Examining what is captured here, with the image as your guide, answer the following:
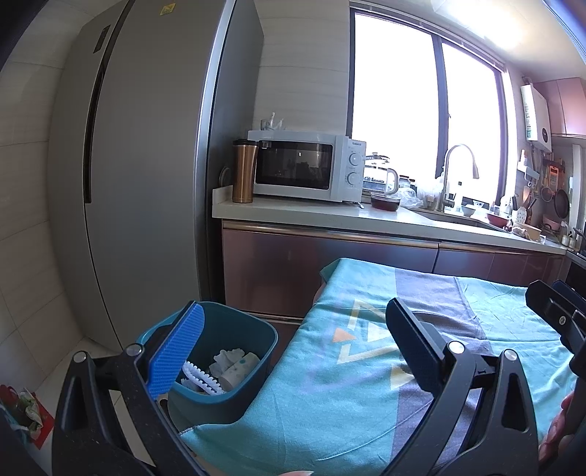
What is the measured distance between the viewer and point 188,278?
605mm

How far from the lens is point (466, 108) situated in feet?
3.52

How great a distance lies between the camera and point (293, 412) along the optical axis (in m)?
0.16

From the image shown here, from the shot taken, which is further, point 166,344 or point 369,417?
point 369,417

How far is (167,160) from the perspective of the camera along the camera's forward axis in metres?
0.51

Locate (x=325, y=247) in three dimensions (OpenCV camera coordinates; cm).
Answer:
(8.8, 3.0, 65.7)

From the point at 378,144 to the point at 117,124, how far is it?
1.29m

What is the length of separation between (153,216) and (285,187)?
0.46m

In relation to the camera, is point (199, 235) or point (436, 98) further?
point (436, 98)

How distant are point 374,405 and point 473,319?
270 millimetres

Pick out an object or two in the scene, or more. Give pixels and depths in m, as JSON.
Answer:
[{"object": "tall grey refrigerator", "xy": [147, 165], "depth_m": 0.510}, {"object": "teal bin", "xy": [256, 377], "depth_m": 0.260}]

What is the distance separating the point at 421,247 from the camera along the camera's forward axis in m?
0.65

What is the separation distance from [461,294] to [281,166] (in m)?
0.70

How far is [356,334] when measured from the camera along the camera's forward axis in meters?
0.27

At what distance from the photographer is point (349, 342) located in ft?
0.84

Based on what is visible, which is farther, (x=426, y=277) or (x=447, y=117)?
(x=447, y=117)

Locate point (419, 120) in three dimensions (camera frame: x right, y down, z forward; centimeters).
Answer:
(79.4, -74.4, 113.3)

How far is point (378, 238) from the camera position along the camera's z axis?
0.64 m
